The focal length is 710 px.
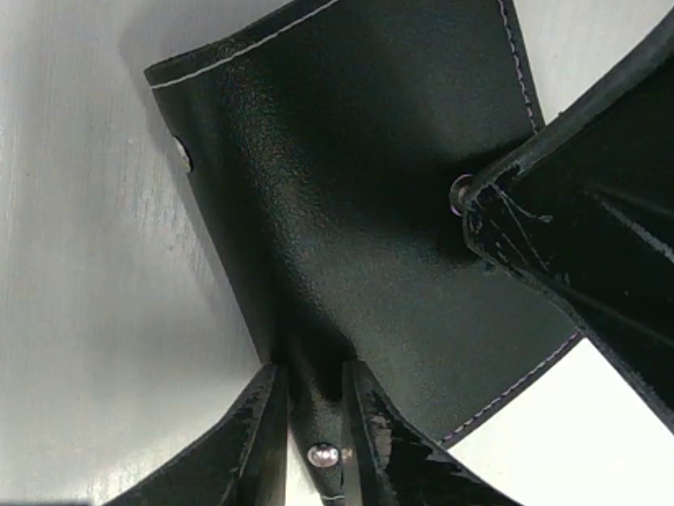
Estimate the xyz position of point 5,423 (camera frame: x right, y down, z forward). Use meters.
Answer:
(-0.062, 0.032, 0.128)

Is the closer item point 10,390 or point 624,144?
point 624,144

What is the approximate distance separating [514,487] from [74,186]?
14.6 centimetres

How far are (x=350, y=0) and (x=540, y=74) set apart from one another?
65mm

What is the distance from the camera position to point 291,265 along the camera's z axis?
0.454 feet

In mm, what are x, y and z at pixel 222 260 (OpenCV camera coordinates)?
(-23, 2, 140)

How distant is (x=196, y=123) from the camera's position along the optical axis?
0.125m

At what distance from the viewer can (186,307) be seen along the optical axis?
14.1 cm

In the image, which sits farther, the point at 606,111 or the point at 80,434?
the point at 80,434

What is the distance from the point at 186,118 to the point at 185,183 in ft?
0.051

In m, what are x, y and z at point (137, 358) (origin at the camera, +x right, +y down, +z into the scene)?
(-0.040, 0.021, 0.138)

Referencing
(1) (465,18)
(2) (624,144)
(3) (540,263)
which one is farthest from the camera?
(1) (465,18)

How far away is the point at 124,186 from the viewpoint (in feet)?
0.430

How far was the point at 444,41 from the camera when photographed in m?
0.143

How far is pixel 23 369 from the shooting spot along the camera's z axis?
12.8 cm

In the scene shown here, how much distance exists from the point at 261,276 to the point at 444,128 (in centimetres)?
4.9

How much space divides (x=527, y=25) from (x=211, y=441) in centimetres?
12.5

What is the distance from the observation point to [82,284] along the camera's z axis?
13.0cm

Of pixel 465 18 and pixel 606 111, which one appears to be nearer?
pixel 606 111

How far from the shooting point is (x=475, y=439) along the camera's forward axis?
0.188 metres

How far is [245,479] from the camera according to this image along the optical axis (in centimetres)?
8.5

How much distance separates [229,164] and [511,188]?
0.164 feet

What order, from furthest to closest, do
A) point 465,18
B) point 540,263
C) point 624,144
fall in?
point 465,18, point 540,263, point 624,144
